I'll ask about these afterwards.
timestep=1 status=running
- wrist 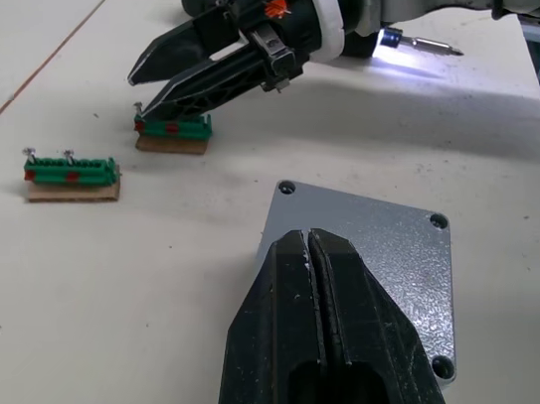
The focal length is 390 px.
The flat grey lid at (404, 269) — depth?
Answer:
0.140 metres
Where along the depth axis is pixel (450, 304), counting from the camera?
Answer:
0.134 metres
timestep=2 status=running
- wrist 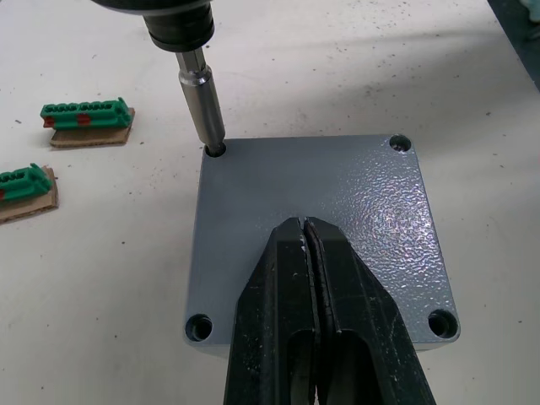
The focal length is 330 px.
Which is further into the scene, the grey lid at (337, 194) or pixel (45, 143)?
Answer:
Pixel (45, 143)
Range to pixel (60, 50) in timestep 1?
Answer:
0.313 metres
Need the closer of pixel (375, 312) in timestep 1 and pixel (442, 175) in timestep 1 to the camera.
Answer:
Pixel (375, 312) in timestep 1
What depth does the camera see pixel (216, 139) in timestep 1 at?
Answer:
0.261 metres
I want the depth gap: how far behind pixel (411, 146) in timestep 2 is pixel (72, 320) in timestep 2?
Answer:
0.031 metres
